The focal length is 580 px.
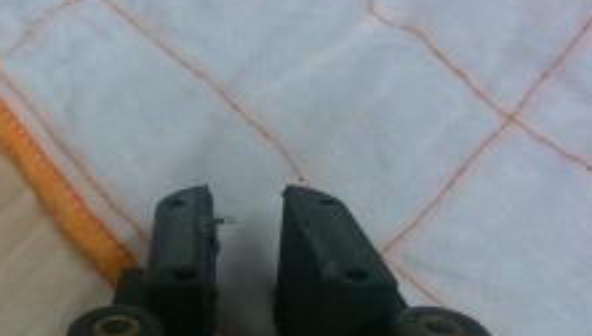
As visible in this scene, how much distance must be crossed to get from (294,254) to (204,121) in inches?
2.04

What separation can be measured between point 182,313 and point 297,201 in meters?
0.03

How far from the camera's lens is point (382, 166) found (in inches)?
5.04

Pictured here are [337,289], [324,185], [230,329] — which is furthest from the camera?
[324,185]

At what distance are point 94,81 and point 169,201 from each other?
0.05 metres

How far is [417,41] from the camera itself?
0.15m

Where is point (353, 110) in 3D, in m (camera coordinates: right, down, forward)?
(0.012, -0.012, 0.134)

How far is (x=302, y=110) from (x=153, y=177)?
37mm

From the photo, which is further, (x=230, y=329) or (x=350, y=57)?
(x=350, y=57)

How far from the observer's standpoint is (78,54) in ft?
0.44

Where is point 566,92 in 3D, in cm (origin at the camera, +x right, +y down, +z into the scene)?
(5.9, -1.6, 14.2)

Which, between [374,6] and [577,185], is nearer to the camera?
[577,185]

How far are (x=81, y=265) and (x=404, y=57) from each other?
0.09 m

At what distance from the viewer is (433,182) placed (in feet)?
0.42

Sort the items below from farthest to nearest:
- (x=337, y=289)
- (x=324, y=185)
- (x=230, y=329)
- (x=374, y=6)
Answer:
(x=374, y=6)
(x=324, y=185)
(x=230, y=329)
(x=337, y=289)

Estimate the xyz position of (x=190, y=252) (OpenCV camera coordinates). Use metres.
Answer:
(-0.015, 0.012, 0.079)

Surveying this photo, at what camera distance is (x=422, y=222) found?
122mm

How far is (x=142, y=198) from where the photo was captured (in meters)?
0.12

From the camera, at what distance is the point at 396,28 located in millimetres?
148

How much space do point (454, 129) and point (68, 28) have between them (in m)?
0.09

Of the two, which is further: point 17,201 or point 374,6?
point 374,6

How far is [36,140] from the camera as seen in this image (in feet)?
0.40

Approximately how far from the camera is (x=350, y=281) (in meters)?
0.07
